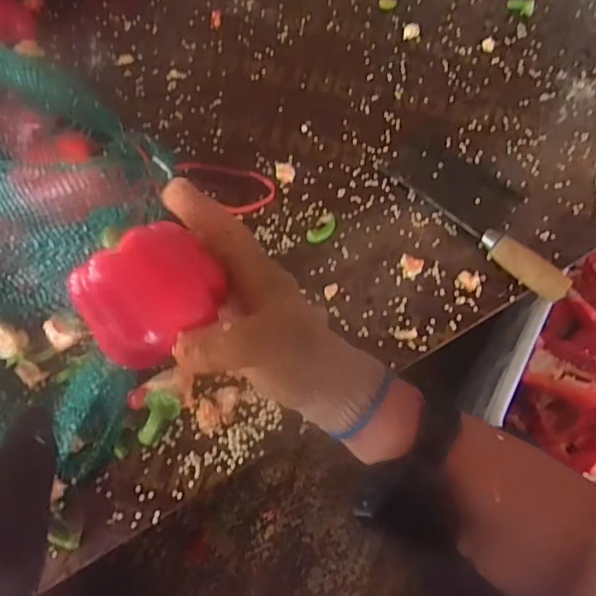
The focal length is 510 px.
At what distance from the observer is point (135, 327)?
28.7 cm

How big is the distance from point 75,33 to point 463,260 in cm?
58.0

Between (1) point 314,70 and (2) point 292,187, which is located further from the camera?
(1) point 314,70

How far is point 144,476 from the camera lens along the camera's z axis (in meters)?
0.472

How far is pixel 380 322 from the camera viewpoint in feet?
1.767

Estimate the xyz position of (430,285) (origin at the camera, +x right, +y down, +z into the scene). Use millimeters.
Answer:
(143, -13, 552)

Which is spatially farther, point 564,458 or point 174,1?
point 174,1

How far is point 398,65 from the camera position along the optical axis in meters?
0.665

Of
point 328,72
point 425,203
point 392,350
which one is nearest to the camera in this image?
point 392,350

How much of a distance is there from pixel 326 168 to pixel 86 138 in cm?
26.6

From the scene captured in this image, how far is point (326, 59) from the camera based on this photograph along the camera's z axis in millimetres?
668

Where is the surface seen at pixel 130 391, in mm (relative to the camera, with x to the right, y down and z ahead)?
(-157, 88, 482)

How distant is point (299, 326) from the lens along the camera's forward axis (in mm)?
302

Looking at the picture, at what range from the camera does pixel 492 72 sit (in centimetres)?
66.2

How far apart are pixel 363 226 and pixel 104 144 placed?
0.292 meters

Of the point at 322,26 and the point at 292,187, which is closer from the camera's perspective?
the point at 292,187

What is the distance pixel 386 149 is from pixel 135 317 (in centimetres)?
42.9

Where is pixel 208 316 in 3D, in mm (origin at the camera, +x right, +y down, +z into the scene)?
(-52, 11, 297)

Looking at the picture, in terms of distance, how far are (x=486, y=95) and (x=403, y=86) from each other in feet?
0.344

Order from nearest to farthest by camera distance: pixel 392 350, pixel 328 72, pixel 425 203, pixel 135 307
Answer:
pixel 135 307 < pixel 392 350 < pixel 425 203 < pixel 328 72

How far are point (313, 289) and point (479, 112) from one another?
0.315 m

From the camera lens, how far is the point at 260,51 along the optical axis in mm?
677

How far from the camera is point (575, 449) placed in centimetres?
60.4
